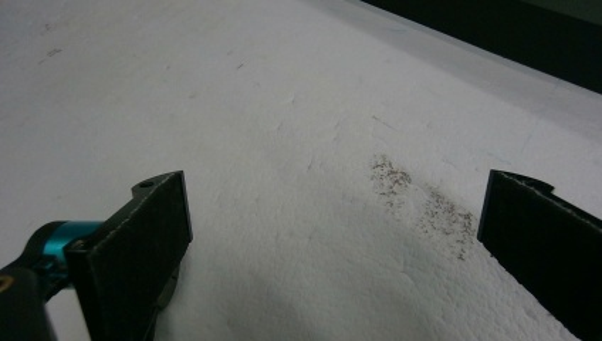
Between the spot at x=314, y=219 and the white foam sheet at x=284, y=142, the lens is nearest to the spot at x=314, y=219.
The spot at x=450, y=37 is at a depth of 18.2 cm.
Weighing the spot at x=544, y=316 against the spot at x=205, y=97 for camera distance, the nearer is the spot at x=544, y=316.
